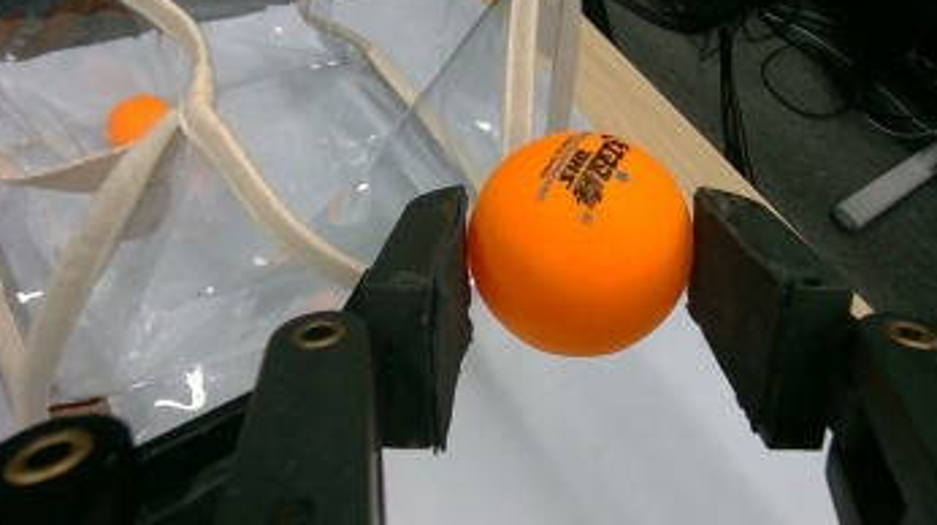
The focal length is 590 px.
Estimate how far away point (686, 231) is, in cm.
9.4
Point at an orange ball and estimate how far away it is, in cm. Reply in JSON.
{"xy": [578, 220], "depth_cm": 8.5}
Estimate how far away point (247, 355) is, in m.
0.292
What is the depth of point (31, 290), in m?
0.286
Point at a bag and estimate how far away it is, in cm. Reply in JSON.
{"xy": [366, 71], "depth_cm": 41.7}
